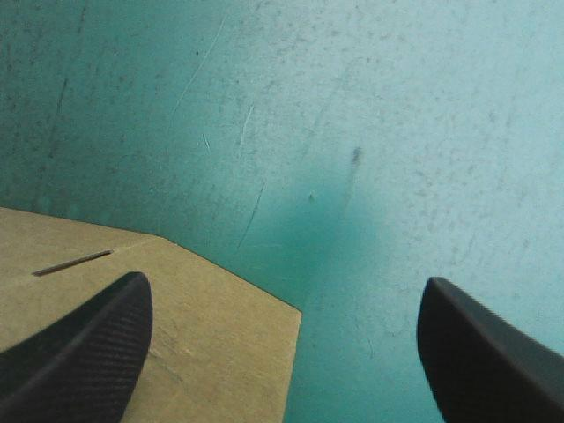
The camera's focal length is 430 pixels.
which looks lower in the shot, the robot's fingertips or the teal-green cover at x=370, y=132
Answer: The robot's fingertips
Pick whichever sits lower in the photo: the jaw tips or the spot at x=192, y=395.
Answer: The spot at x=192, y=395
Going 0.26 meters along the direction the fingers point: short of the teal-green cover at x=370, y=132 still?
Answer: No
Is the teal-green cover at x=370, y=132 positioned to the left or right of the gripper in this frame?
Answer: Right
